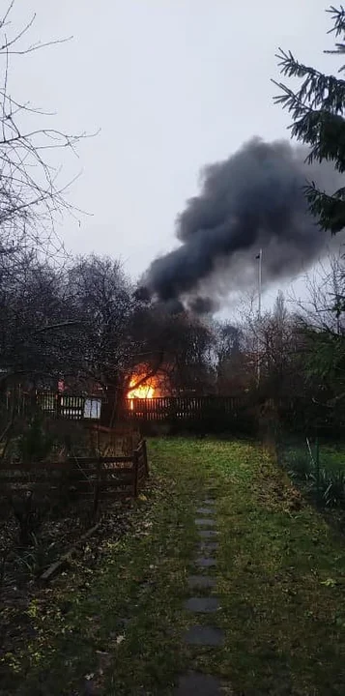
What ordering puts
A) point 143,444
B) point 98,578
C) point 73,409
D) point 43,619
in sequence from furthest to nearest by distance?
point 73,409, point 143,444, point 98,578, point 43,619

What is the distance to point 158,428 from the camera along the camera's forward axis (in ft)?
70.9

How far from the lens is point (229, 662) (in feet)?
12.6

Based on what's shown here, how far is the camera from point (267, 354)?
68.1 ft

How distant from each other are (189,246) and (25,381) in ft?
71.1

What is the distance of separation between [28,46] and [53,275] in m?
2.61

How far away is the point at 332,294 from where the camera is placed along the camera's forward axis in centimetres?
635

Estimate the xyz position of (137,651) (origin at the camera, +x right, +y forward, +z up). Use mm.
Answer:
(-249, 4008, -2168)

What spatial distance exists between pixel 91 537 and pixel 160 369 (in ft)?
70.6

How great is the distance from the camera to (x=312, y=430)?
1941 cm

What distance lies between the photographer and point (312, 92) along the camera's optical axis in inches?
234

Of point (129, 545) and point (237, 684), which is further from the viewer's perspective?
point (129, 545)

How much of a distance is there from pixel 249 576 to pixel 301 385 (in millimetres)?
14234

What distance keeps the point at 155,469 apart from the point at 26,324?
31.2ft

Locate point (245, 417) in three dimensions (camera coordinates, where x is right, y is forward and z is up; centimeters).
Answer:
(277, 2109, -260)

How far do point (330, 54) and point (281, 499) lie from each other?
7.15 metres

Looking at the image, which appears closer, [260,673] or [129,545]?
[260,673]

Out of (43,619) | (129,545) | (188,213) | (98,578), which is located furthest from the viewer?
(188,213)

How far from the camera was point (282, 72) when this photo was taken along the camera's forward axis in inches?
236

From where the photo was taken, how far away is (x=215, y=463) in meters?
14.5

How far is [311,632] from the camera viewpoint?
4359 mm

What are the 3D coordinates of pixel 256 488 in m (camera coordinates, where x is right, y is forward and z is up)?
(1.66, 11.04, -2.77)

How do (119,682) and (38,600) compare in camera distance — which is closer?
(119,682)
